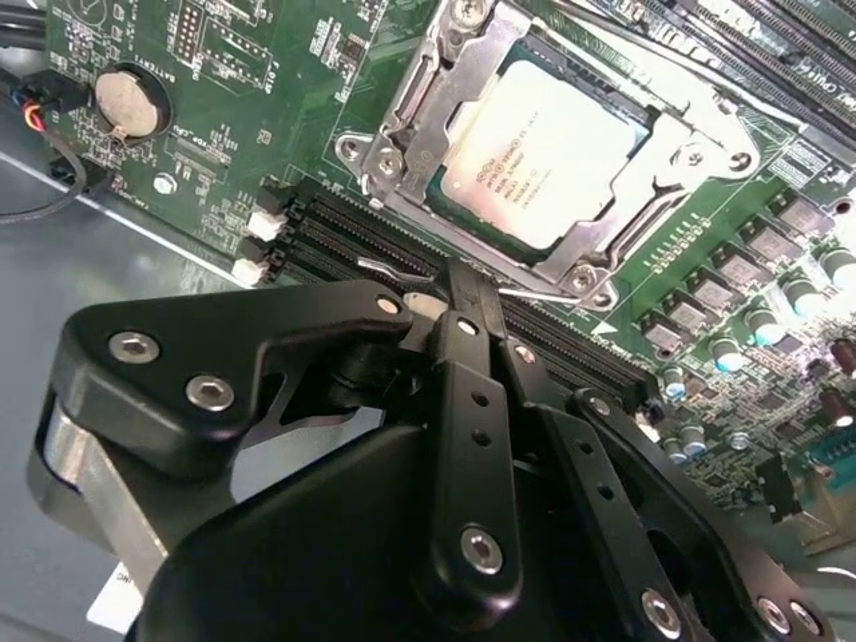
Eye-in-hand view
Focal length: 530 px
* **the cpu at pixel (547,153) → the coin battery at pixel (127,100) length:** 127 millimeters
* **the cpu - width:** 45 millimeters
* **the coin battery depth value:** 160 millimeters
